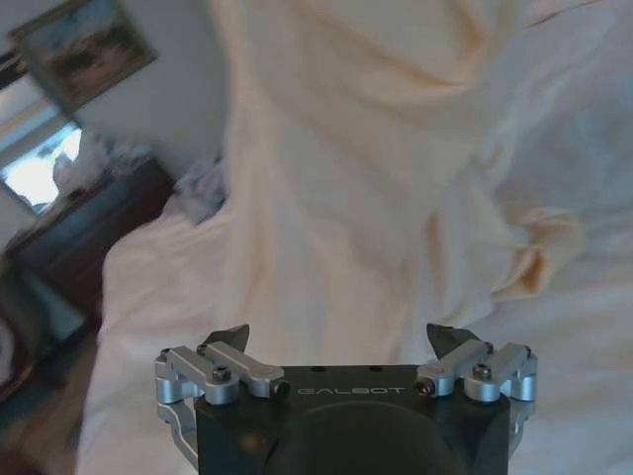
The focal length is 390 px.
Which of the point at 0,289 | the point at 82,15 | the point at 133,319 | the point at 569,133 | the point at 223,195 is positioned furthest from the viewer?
the point at 82,15

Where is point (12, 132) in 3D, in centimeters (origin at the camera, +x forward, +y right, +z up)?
(277.7, -219.7, 79.4)

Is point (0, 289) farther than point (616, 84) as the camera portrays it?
Yes

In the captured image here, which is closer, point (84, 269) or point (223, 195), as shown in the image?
point (223, 195)

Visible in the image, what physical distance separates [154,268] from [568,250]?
2.878ft

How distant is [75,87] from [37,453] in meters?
2.487

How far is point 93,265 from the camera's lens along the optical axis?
274.3 cm

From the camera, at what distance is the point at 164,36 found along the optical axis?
124.87 inches

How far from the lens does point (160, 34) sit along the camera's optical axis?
315.8cm

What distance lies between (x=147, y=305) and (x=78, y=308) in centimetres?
245.8

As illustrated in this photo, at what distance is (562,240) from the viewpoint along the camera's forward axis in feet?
1.009

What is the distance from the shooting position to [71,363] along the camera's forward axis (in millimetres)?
2833

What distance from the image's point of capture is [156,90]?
320.3cm

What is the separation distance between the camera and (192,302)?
63.3 centimetres

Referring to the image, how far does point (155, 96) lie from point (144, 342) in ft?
10.258

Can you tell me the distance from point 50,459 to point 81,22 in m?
2.933

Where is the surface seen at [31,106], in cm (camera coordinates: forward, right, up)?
(280.8, -208.6, 99.0)

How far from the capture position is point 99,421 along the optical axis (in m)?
0.491

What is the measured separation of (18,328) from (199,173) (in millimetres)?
2026

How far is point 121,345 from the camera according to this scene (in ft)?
2.096

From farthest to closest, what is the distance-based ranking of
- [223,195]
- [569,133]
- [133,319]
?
[223,195], [133,319], [569,133]

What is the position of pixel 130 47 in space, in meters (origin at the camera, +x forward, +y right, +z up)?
(3.069, -1.493, 1.554)

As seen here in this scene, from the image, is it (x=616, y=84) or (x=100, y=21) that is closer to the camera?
(x=616, y=84)
